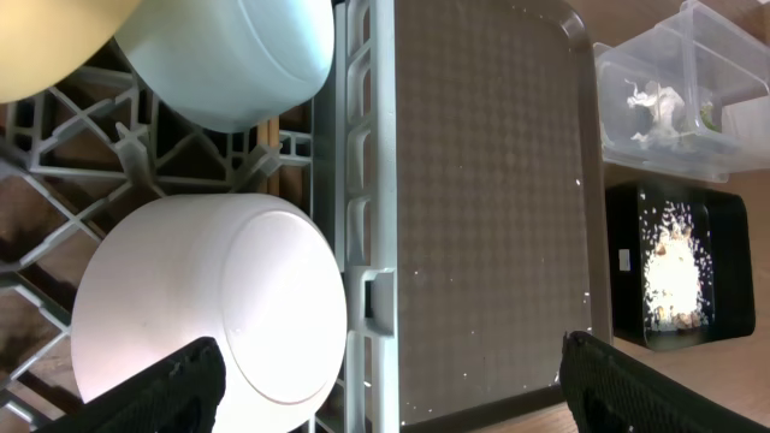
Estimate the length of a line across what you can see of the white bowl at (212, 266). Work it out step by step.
Actual size ≈ 10.5 cm
Opposite edges: (73, 312), (345, 312)
Size in the image = 345 − 73 = 272 px
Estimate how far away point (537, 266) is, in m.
0.38
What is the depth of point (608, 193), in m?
0.43
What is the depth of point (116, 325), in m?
0.13
